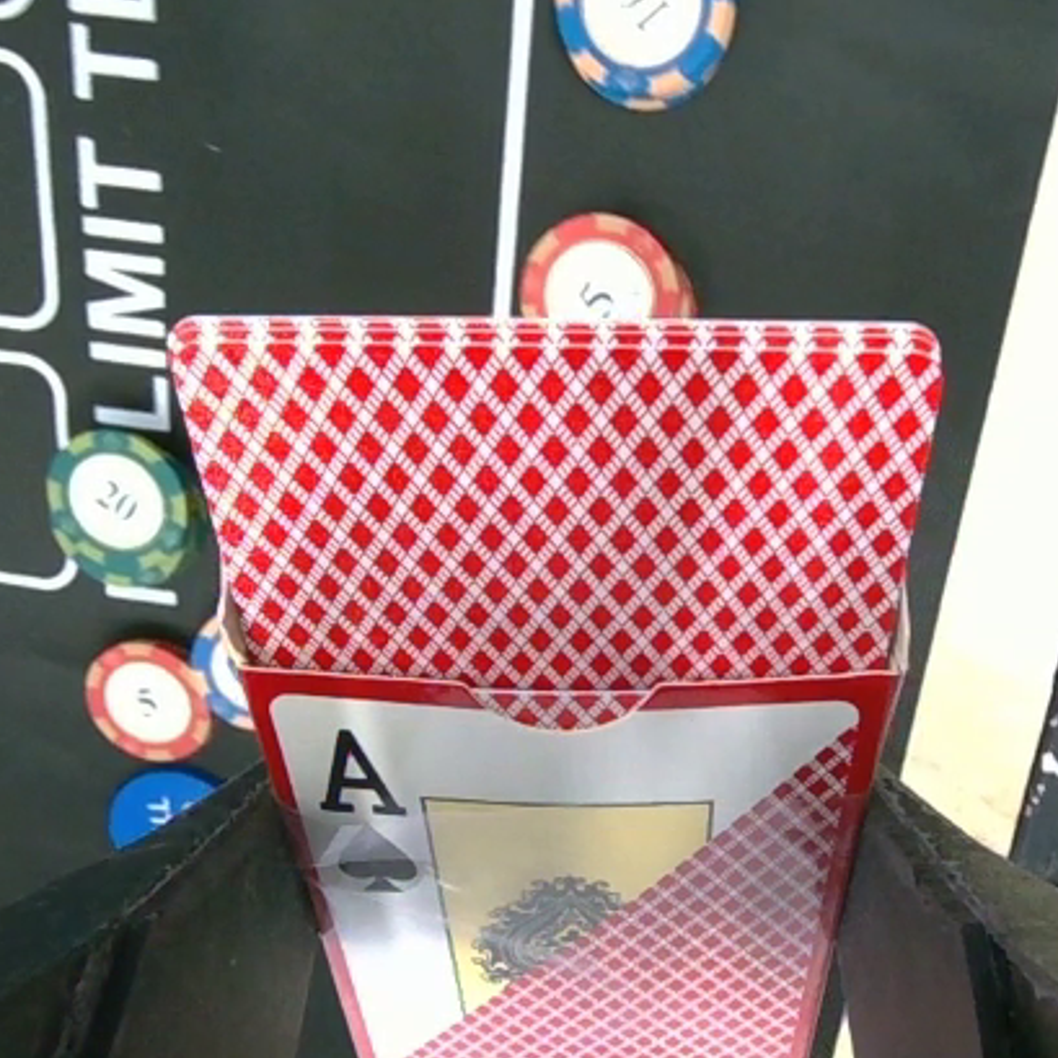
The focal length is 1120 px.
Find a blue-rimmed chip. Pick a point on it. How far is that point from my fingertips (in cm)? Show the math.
Where the fingertips would meet: at (578, 769), depth ≈ 14.8 cm
Blue-rimmed chip: at (647, 9), depth ≈ 25.5 cm
Ahead = object depth − fingertip depth = 25.5 − 14.8 = 10.7 cm
Right of the fingertips ≈ 1.0 cm
Down from the fingertips ≈ -15.8 cm
Distance = √(ahead² + right² + down²) = √(10.7² + 1.0² + (-15.8)²) = 19.1 cm
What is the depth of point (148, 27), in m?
0.276
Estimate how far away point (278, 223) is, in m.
0.291
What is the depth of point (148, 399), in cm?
31.2
